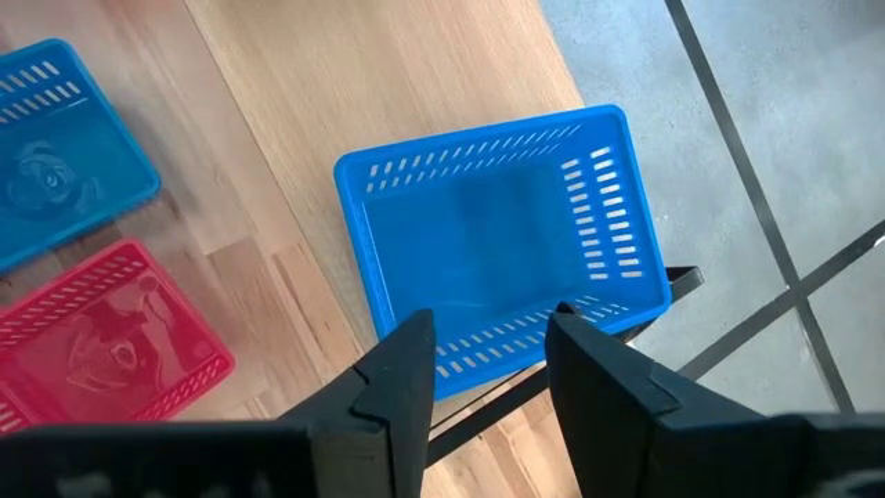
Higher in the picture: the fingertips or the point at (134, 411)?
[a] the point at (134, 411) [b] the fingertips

b

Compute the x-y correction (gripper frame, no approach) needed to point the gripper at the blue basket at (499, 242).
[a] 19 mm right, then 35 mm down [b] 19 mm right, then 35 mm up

a

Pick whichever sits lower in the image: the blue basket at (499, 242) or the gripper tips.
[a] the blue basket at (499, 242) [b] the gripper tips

b

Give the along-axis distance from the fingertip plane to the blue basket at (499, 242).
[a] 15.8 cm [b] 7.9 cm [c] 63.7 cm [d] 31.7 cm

a

